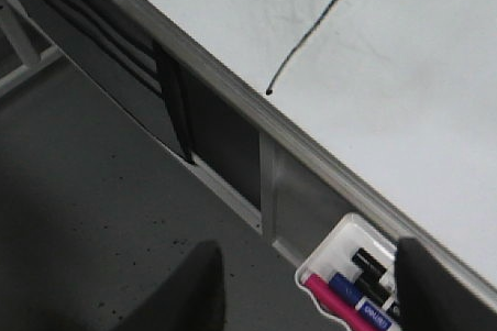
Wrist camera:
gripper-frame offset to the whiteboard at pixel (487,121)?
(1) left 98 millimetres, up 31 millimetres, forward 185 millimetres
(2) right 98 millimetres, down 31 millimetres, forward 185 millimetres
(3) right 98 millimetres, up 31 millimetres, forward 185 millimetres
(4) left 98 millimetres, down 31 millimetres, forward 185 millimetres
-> (2)
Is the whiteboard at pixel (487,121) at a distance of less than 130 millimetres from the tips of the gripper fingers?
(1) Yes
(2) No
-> (2)
